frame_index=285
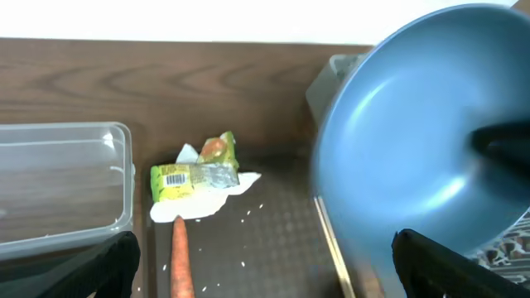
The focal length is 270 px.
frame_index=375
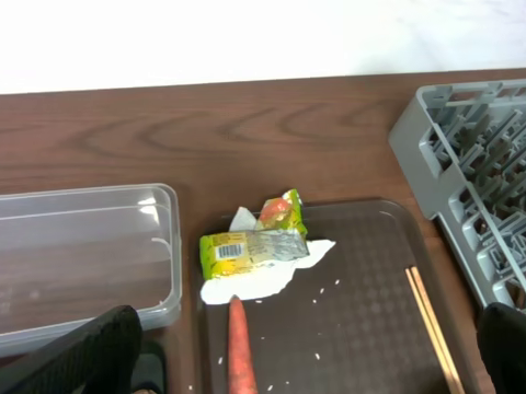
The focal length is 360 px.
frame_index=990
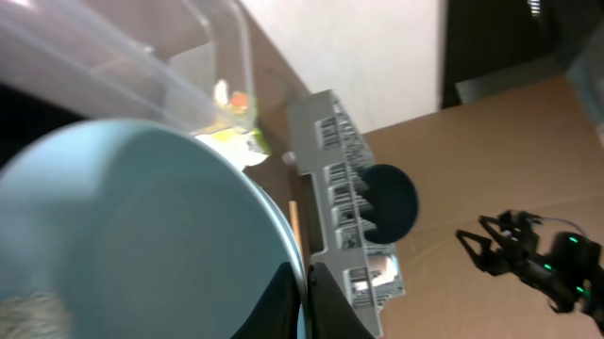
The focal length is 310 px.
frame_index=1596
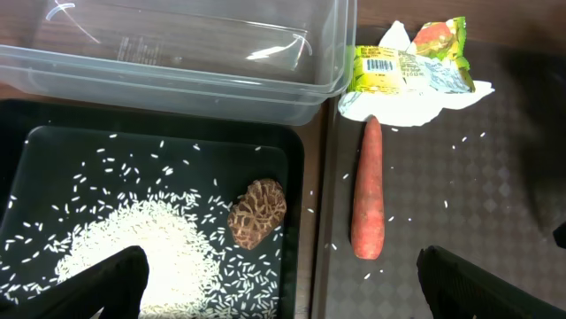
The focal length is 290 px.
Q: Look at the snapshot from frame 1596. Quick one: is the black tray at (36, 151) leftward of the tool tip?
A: yes
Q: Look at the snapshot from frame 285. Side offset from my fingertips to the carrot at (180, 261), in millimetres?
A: 111 to the left
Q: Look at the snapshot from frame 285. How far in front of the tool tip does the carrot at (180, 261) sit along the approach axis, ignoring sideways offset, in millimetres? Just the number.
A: 173
